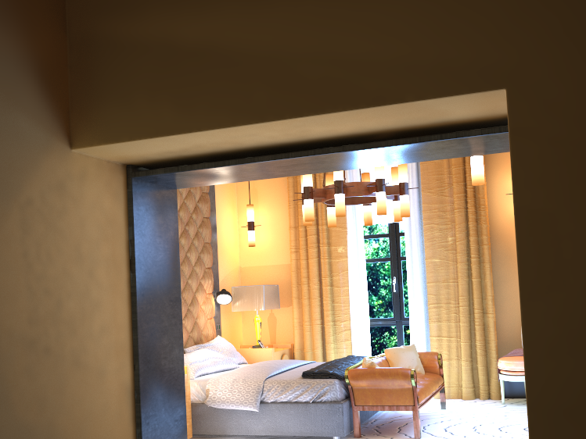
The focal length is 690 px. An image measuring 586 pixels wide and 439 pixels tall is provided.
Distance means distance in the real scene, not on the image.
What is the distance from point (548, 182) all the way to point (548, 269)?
40 centimetres

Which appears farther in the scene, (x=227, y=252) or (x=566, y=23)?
(x=227, y=252)

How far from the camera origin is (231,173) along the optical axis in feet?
15.3

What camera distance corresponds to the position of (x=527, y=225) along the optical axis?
126 inches

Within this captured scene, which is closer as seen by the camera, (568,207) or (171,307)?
(568,207)

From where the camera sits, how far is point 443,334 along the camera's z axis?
7867mm

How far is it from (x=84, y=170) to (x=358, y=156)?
5.48 feet

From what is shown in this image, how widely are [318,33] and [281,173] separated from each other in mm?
1266

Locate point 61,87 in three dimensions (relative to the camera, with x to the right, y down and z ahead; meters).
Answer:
(-1.35, -0.77, 4.15)

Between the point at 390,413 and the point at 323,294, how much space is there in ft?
5.99

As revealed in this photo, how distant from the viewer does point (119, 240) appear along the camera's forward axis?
453 cm

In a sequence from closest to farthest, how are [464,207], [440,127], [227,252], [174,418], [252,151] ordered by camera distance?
1. [440,127]
2. [252,151]
3. [174,418]
4. [464,207]
5. [227,252]

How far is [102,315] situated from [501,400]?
4913 mm

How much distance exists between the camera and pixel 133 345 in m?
4.55

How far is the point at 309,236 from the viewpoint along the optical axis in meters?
8.46

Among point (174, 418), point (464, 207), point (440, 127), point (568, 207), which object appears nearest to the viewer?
point (568, 207)

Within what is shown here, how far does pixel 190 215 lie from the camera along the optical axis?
7.79 m

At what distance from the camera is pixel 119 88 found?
4087 millimetres

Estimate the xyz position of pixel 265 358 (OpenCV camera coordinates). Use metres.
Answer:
(-0.32, 1.62, 8.01)

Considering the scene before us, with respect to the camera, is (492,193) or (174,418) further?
(492,193)

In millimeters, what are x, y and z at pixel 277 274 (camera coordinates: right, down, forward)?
(-198, 703, 8806)

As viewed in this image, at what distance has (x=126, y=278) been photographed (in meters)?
4.56

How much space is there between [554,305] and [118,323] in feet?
8.74
